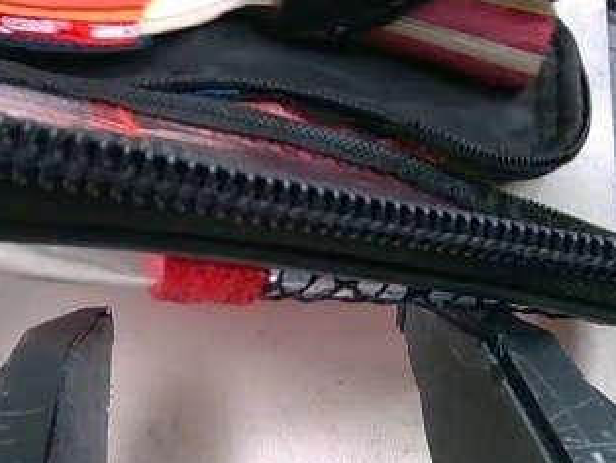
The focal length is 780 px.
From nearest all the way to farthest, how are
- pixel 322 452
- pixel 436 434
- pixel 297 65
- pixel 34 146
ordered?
pixel 34 146
pixel 436 434
pixel 322 452
pixel 297 65

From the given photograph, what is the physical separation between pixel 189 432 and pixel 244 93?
86 mm

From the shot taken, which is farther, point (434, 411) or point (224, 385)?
point (224, 385)

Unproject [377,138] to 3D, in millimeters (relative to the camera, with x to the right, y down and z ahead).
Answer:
(16, -23, 193)

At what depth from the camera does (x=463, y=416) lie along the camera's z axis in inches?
3.55

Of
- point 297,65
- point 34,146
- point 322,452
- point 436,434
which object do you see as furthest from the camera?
point 297,65

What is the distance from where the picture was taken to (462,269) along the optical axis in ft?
0.280

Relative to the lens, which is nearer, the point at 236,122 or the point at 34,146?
the point at 34,146

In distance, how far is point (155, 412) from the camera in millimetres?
147

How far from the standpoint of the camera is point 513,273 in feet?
0.287

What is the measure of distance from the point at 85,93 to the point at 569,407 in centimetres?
14.0

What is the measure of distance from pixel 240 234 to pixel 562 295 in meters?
0.040

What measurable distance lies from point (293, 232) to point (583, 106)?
6.62 inches

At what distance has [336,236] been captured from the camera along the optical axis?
0.251 feet

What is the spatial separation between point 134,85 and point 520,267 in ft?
0.417

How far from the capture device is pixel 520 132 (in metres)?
0.215

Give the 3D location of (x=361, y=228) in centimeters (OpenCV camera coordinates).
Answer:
(0.5, 0.0, 7.7)

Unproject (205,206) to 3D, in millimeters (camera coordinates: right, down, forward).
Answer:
(-9, -2, 69)

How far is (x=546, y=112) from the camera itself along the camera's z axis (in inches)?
8.81

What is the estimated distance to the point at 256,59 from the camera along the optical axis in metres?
0.208

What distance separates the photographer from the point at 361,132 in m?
0.194

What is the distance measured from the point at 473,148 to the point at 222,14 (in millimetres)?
75

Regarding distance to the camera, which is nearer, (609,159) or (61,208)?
(61,208)
